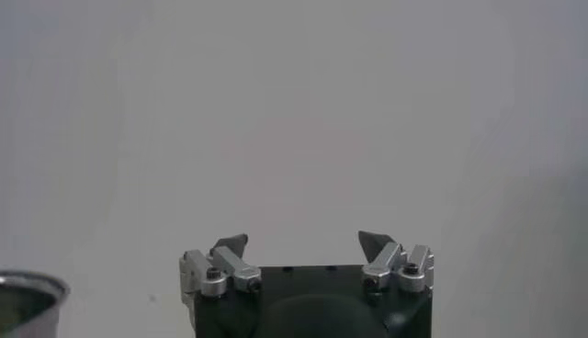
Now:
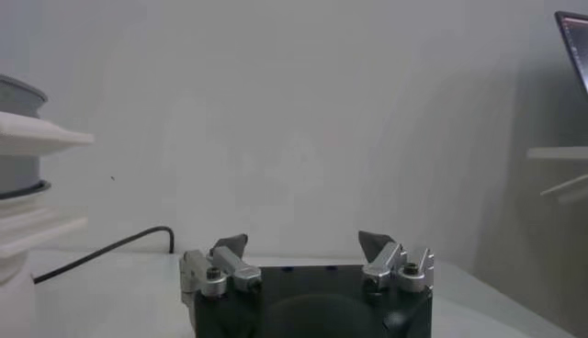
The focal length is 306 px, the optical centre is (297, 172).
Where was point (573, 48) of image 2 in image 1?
out of view
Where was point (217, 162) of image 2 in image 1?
hidden
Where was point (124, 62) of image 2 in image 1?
[167, 178]
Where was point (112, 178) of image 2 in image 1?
[151, 297]
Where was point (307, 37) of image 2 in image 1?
[350, 137]
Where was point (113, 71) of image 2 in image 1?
[156, 186]
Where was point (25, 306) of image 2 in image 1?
out of view
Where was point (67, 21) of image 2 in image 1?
[118, 143]
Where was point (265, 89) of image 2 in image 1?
[307, 195]
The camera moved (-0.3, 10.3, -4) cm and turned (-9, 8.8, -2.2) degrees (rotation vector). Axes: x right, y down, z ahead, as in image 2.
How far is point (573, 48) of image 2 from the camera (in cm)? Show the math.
In image 1: out of view, so can't triangulate
Depth by eye ≈ 51.8 cm
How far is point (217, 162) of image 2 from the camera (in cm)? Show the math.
In image 1: hidden, so can't triangulate
Depth by eye ≈ 52.8 cm
